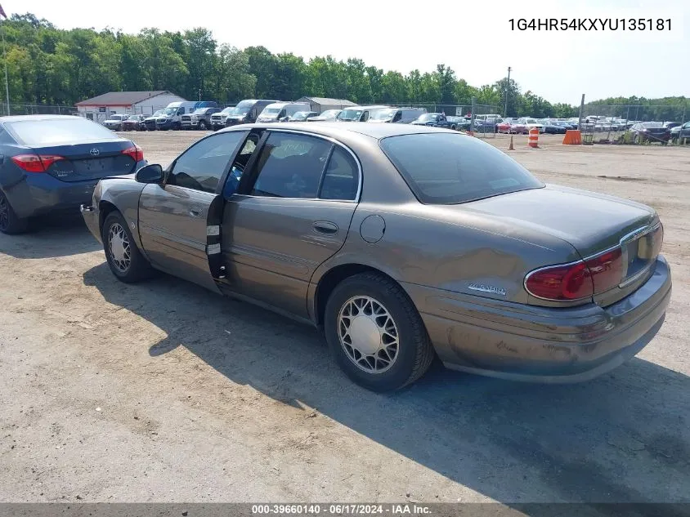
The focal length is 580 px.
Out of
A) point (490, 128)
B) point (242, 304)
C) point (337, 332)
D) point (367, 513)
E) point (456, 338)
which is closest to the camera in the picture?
point (367, 513)

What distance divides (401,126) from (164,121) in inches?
1711

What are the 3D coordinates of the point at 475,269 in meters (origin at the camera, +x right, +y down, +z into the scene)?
(0.67, 0.05, 2.99)

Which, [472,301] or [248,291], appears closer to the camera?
[472,301]

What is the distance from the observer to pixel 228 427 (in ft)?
10.6

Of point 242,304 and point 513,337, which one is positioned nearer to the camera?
point 513,337

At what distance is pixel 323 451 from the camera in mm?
3016

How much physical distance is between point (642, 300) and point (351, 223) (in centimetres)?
170

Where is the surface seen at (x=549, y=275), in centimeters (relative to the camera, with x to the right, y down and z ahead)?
(100, 8, 281)

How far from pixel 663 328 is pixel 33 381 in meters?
4.59

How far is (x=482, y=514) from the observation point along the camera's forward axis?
8.34 ft

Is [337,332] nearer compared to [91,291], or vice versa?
[337,332]

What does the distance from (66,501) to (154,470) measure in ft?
1.31

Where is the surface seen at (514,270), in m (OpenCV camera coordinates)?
(0.84, 0.06, 2.88)

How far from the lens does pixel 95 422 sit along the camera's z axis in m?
3.29

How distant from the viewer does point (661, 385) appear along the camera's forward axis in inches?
144

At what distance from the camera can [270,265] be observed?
4024mm

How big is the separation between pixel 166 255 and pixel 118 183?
1.09 m

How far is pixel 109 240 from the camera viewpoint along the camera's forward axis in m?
5.70

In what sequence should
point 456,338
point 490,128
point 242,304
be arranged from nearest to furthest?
point 456,338 < point 242,304 < point 490,128

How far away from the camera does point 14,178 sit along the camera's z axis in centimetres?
721

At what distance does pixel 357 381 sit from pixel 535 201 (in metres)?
1.57

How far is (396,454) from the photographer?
9.77 ft
